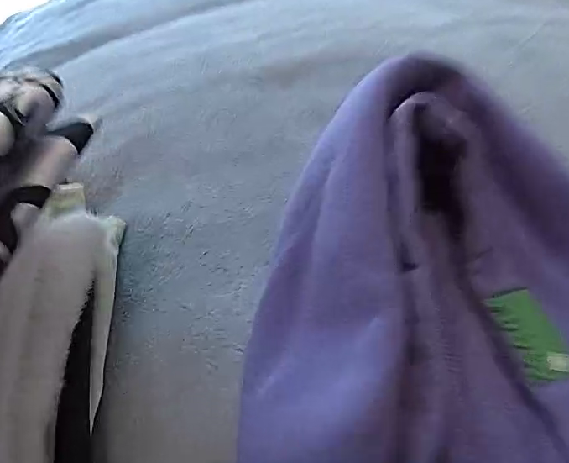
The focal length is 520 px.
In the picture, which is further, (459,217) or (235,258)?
(235,258)

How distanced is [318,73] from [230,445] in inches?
9.95

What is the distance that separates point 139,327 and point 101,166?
0.134 metres

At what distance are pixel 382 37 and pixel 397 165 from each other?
19.8 cm

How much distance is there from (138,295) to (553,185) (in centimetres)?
20.7

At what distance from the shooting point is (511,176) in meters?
0.224

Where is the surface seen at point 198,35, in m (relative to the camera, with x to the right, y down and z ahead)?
(-0.071, -0.173, 0.424)

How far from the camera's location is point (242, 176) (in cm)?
29.6

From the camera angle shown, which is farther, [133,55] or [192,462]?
[133,55]

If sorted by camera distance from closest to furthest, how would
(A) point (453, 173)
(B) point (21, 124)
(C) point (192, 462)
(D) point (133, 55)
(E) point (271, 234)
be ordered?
1. (B) point (21, 124)
2. (C) point (192, 462)
3. (A) point (453, 173)
4. (E) point (271, 234)
5. (D) point (133, 55)

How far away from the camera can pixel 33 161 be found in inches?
6.59

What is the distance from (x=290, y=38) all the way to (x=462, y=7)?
154 mm

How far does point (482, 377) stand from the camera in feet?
0.580

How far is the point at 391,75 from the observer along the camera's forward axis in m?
0.238

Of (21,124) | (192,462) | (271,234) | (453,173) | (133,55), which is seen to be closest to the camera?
(21,124)

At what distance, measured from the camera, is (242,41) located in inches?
15.72

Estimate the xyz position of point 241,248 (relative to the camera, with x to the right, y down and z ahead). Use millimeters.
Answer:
(-22, 8, 263)

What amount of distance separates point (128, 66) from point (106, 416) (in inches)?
12.04

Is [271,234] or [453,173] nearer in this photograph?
[453,173]

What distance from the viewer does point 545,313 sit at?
7.63 inches

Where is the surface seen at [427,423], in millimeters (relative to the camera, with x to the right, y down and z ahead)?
(49, 63, 161)

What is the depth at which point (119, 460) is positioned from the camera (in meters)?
0.195

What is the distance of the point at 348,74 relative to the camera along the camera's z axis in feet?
1.127
